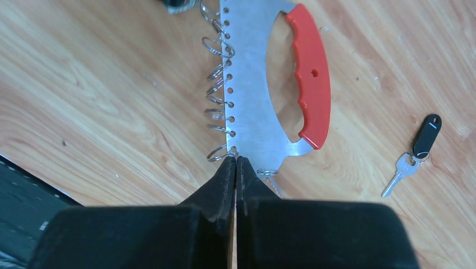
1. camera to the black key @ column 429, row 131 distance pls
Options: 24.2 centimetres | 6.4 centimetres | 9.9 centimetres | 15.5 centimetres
24.2 centimetres
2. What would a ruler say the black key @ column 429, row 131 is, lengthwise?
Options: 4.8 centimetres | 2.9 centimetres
4.8 centimetres
